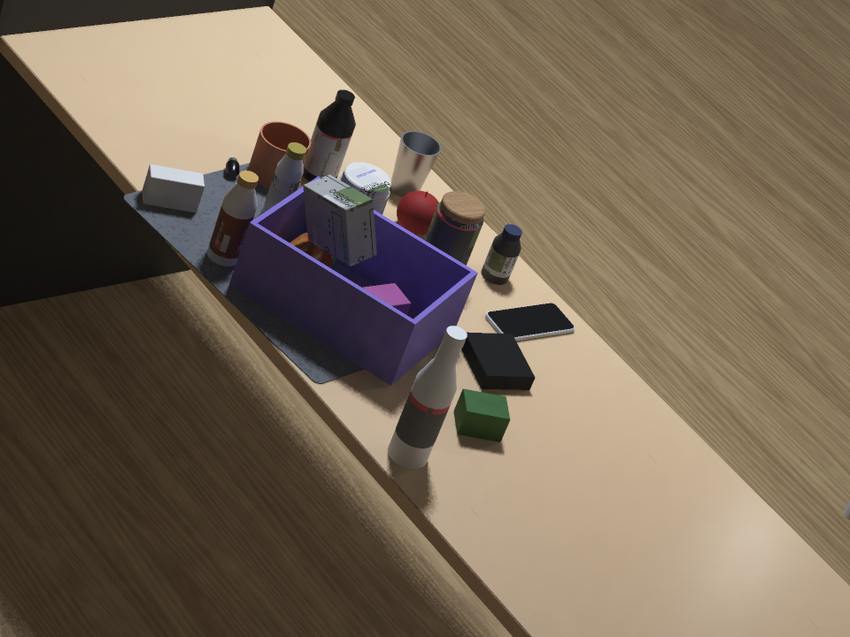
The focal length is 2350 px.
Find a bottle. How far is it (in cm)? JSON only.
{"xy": [286, 175], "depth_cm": 369.6}
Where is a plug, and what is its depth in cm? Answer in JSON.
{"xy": [232, 167], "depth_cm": 379.7}
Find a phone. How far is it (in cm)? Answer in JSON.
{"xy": [530, 321], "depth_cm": 374.2}
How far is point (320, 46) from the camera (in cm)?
550.1
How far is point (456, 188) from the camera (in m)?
5.20
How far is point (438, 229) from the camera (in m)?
3.70
